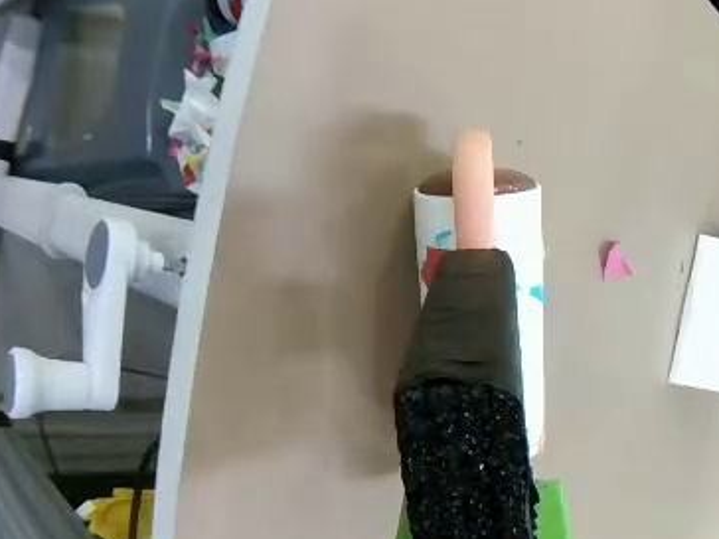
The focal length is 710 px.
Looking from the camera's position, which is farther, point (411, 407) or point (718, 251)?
point (718, 251)

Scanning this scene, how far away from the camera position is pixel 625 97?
0.35 meters

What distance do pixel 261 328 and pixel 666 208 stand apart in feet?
0.91

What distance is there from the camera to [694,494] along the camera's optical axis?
52.5cm

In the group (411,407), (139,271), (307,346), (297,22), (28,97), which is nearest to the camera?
(411,407)

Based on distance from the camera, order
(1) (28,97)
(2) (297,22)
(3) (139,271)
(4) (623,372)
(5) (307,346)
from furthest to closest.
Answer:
(1) (28,97)
(4) (623,372)
(3) (139,271)
(5) (307,346)
(2) (297,22)

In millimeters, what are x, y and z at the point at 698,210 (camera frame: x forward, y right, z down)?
(426, 218, -43)

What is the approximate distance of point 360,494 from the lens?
0.27m

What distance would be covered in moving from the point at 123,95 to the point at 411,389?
2.259 feet

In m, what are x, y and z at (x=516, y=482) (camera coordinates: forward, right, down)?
(0.100, 0.023, 0.032)

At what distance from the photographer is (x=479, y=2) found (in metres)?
0.27

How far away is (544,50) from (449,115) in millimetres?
66

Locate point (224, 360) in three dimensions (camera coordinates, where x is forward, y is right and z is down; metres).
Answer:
(0.221, -0.043, 0.028)

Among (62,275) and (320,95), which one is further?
(62,275)

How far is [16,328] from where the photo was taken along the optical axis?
0.95m

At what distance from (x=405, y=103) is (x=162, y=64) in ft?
1.57

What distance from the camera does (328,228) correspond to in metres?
0.24

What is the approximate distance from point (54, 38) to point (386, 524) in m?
0.86

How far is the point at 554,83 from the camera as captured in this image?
1.001 ft

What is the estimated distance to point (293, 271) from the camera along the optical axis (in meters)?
0.23

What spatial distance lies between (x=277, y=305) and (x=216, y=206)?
39 mm

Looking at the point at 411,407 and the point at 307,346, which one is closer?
the point at 411,407

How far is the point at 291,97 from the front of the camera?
0.726 feet
